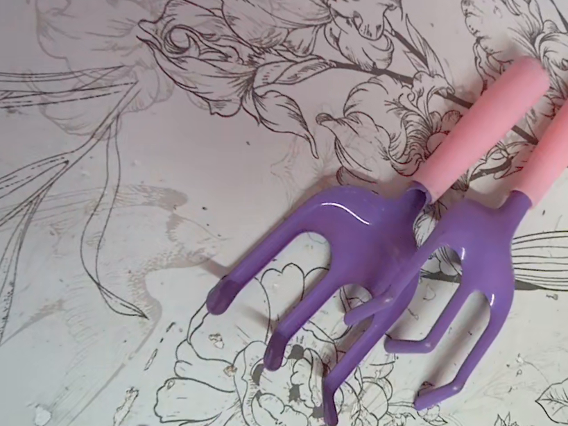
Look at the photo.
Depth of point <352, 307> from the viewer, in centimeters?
23.1 cm
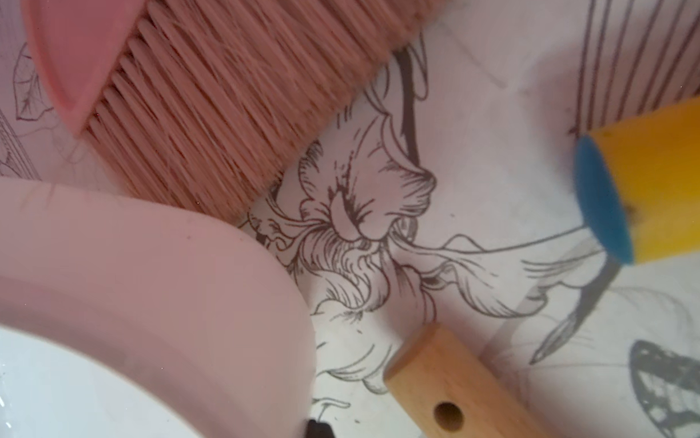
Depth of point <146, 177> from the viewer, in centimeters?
12.8 cm
